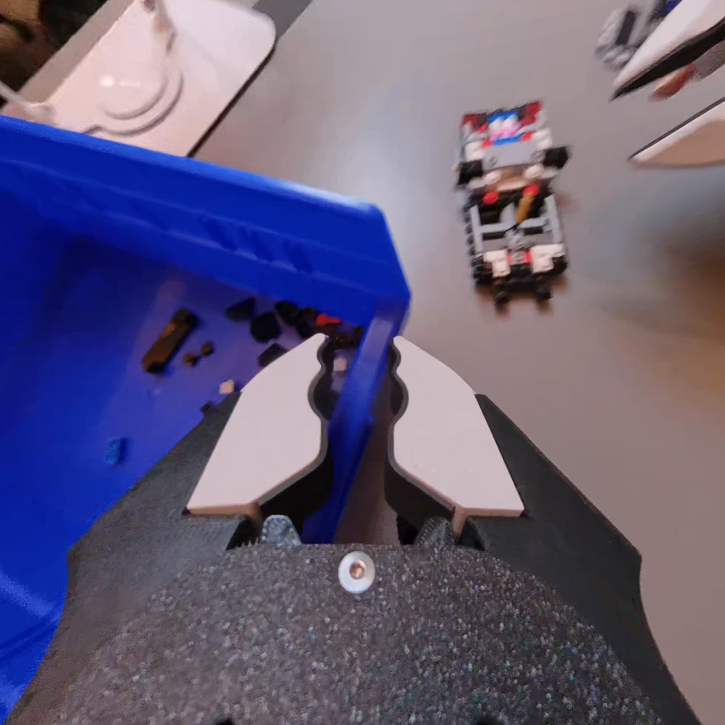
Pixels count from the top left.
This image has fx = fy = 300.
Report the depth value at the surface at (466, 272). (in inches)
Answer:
~7.9 inches
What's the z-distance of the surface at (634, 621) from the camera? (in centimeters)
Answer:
~4.7 centimeters
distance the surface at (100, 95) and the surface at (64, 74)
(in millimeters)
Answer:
~80 millimeters
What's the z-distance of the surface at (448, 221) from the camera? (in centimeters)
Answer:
~20.9 centimeters
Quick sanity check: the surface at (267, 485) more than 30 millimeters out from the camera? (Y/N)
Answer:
Y
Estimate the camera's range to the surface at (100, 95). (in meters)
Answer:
~0.261 meters
